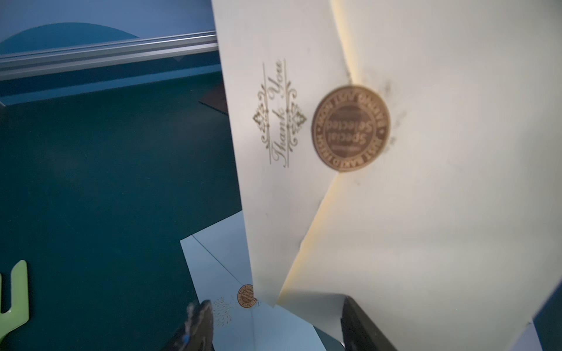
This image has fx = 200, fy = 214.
After rotating the image 180 degrees, would the gold seal seen at (352, 118) be shown higher than the round bronze wax seal seen at (246, 300)?
A: no B: yes
Answer: A: no
Of the two ends of the x-interval covering the gold seal seen at (352, 118) and the round bronze wax seal seen at (246, 300), which, right or left, is set by the round bronze wax seal seen at (246, 300)?
A: left B: right
Answer: A: left
After rotating the image 180 degrees, would the gold seal seen at (352, 118) be shown higher than the round bronze wax seal seen at (246, 300)?
A: no B: yes
Answer: A: no
Panning a tight window horizontally from the gold seal seen at (352, 118) toward the round bronze wax seal seen at (246, 300): is that a pan to the right or left?
A: right B: left
Answer: B: left
If the round bronze wax seal seen at (246, 300) and the gold seal seen at (352, 118) were towed in a line straight toward the camera, would the gold seal seen at (352, 118) be in front?
A: yes B: no
Answer: A: yes
